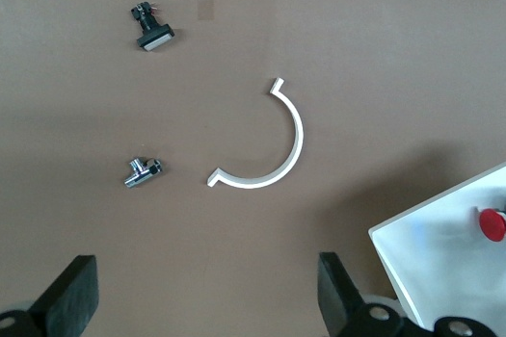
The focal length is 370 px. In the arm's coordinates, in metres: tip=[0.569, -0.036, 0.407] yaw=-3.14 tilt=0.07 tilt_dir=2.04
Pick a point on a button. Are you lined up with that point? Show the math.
Button: at (494, 223)
Where the gripper would land: (217, 120)
Gap right in the image ≈ 0.324 m
Gap up in the image ≈ -0.106 m
Image right, in the arm's axes = (cos(yaw), sin(yaw)) = (cos(-3.14), sin(-3.14)) = (-1.000, -0.002)
Image up, in the arm's axes = (-sin(yaw), cos(yaw)) = (0.002, -1.000)
Move = gap right × image right + gap up × image up = 0.324 × (-1.000, -0.002) + (-0.106) × (0.002, -1.000) = (-0.324, 0.105) m
New position = tip + move = (0.569, -0.036) + (-0.324, 0.105) = (0.245, 0.069) m
Length of the move = √((-0.324)² + 0.105²) = 0.341 m
Lined up (within 0.02 m)? 0.341 ≥ 0.02, so no
